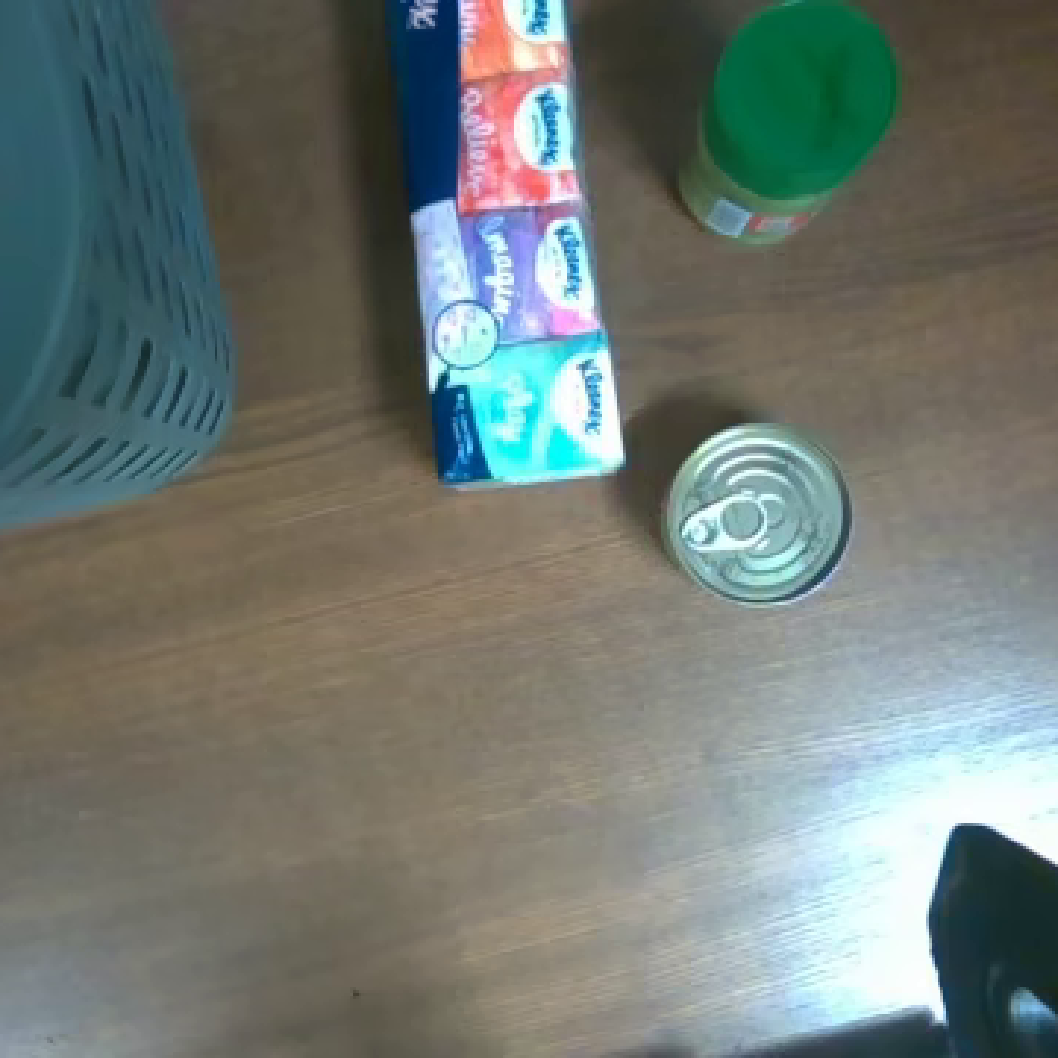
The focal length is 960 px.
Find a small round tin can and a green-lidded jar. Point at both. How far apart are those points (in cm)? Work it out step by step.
Small round tin can: at (759, 515), depth ≈ 39.5 cm
Green-lidded jar: at (803, 92), depth ≈ 34.6 cm
Difference across the image ≈ 15.4 cm
Depth difference = 39.5 - 34.6 = 4.9 cm
Straight-line distance = sqrt(difference across the image^2 + depth difference^2) = sqrt(15.4^2 + 4.9^2) = 16.2 cm
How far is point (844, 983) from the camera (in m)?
0.418
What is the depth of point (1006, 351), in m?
0.419
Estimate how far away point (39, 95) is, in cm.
16.1
